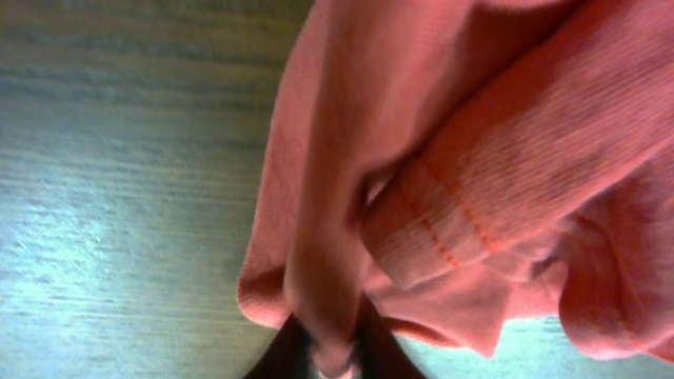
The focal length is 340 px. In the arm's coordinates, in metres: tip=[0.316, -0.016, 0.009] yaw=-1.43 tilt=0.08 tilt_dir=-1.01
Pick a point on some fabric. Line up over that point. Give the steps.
Fabric: pixel (467, 200)
Going straight down, the gripper lands at: (331, 266)
Gap right in the image: about 0.032 m
Gap up in the image: about 0.034 m
Image right, in the arm's axes = (cos(yaw), sin(yaw)) = (cos(-1.43), sin(-1.43)) = (0.140, -0.990)
Image up, in the arm's axes = (-sin(yaw), cos(yaw)) = (0.990, 0.140)
Move = gap right * image right + gap up * image up = 0.032 * (0.140, -0.990) + 0.034 * (0.990, 0.140) = (0.038, -0.027) m
New position = tip + move = (0.316, -0.016) + (0.038, -0.027) = (0.354, -0.043) m
Length of the move = sqrt(0.038^2 + (-0.027)^2) = 0.047 m
Lined up before the move (within 0.02 m)? 0.047 >= 0.02, so no
